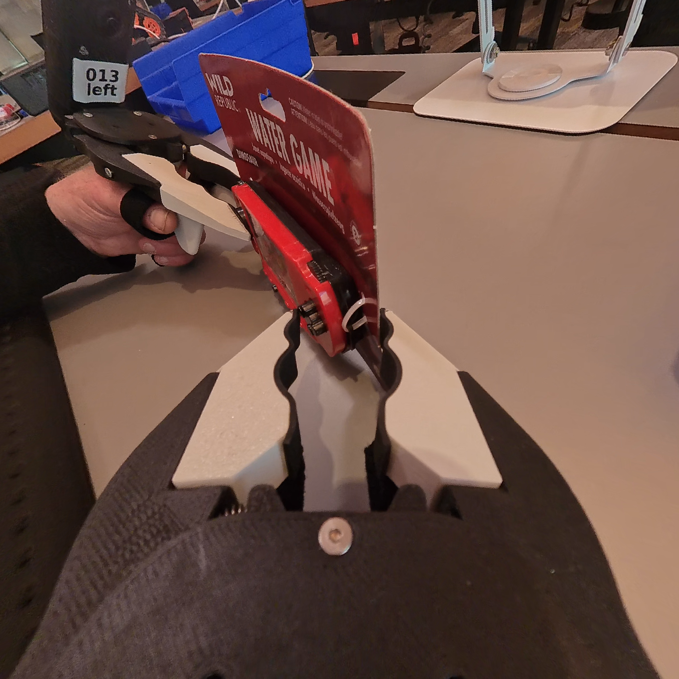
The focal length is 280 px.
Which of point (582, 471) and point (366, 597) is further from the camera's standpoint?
point (582, 471)

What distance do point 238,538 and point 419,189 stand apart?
1.042 feet

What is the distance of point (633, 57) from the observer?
0.309 m

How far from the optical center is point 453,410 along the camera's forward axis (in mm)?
79

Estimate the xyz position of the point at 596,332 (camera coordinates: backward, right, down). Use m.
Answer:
(-0.169, 0.153, -0.004)

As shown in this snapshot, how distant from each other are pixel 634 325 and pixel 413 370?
165mm

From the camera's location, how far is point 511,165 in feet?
0.887

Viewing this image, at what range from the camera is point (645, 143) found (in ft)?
0.792

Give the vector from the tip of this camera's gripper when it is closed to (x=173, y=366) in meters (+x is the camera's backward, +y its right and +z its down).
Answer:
(-0.090, -0.142, 0.038)

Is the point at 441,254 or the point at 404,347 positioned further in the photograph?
the point at 441,254

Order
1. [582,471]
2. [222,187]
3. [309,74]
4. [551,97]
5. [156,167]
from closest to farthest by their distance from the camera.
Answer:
[582,471] → [156,167] → [222,187] → [551,97] → [309,74]

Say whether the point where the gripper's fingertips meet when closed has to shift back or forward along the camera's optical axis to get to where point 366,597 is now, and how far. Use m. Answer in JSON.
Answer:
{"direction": "back", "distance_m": 0.110}

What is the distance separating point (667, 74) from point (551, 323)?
33.5 centimetres

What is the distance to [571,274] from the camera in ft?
0.635

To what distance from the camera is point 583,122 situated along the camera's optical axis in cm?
27.1

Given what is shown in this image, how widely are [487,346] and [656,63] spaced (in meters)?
0.384

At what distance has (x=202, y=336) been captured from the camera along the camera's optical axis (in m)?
0.253

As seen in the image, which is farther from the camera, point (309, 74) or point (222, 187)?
point (309, 74)

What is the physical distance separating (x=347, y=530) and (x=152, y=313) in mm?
310

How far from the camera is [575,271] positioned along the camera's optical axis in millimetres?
194

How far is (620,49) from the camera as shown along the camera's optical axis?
0.281m

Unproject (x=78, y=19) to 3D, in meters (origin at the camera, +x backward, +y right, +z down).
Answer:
(-0.175, -0.161, -0.197)

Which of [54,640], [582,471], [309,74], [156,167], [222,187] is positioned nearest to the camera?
[54,640]

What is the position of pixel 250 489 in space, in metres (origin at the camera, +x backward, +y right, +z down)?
(-0.064, -0.020, 0.034)

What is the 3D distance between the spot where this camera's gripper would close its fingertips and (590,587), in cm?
12.6

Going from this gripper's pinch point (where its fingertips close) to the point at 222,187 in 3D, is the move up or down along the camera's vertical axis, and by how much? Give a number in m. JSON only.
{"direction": "up", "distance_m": 0.118}

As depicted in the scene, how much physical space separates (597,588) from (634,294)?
201mm
